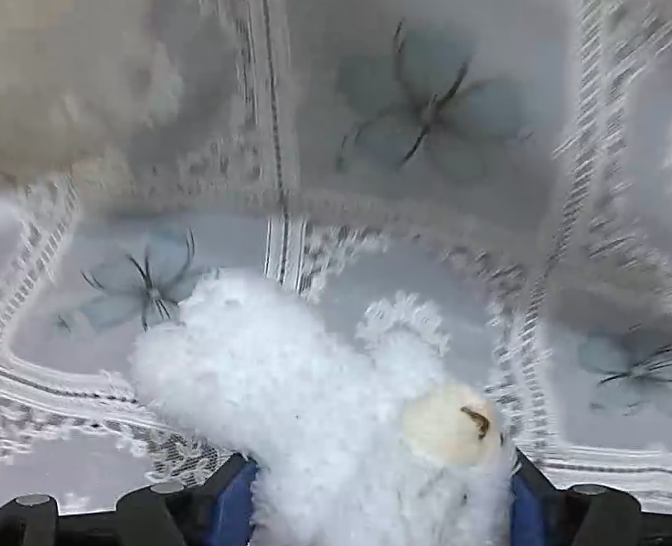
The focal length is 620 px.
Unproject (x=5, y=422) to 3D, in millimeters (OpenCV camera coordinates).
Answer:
(-132, 56, 214)

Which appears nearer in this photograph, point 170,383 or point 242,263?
point 170,383

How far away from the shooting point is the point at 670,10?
19.4cm

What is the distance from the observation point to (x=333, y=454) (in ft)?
0.406

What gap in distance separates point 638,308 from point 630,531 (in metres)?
0.224

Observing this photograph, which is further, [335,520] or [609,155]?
[609,155]

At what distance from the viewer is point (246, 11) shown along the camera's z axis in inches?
8.84

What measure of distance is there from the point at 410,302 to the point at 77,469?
160 millimetres

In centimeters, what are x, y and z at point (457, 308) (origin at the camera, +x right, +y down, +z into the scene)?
(5.6, 1.6, 28.0)

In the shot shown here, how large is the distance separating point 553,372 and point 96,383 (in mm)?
196

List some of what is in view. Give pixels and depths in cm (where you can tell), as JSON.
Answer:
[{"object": "lace tablecloth", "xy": [428, 108]}, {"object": "fluffy white plush toy", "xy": [345, 431], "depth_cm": 12.6}]

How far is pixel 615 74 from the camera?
206mm

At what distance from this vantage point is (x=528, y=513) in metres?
0.107

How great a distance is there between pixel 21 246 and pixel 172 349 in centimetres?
17.8

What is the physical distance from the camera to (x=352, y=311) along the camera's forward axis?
271mm

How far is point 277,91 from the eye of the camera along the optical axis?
249 mm

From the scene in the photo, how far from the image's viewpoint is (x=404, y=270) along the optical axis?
0.952ft

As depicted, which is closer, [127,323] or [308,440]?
[308,440]
